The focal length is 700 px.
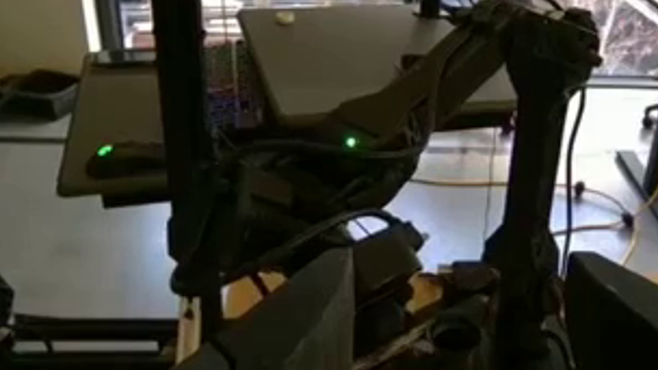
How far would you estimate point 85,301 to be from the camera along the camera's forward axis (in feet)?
7.488

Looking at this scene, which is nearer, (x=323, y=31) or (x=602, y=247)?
(x=323, y=31)

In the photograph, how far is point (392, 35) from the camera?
4.844ft

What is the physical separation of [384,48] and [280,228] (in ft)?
3.211

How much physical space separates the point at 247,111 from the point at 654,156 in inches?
84.47

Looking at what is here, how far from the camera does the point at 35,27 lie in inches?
145.57

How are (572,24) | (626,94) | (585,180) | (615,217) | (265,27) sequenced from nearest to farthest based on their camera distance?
(572,24), (265,27), (615,217), (585,180), (626,94)

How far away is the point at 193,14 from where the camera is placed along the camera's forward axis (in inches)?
24.45

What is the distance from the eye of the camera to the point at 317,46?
4.637ft

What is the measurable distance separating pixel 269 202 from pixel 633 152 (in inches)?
123.56

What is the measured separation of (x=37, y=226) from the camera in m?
2.676

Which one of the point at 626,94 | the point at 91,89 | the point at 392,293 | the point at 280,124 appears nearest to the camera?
the point at 392,293

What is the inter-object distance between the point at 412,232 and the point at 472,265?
0.082 metres

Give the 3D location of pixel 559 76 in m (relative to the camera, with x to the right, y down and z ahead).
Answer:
(0.215, -0.101, 0.628)

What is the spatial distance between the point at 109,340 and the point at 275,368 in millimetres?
847

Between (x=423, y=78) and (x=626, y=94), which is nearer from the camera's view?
(x=423, y=78)

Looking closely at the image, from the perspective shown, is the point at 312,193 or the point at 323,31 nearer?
the point at 312,193

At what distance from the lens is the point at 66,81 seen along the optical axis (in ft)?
12.375

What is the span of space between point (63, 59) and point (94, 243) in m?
1.563

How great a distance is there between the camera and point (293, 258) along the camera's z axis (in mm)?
492

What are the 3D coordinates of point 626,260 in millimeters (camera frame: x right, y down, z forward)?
(1097, 279, 2483)

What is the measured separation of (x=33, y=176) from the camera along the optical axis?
118.29 inches

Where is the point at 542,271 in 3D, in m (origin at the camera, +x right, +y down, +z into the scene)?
(0.245, 0.099, 0.783)
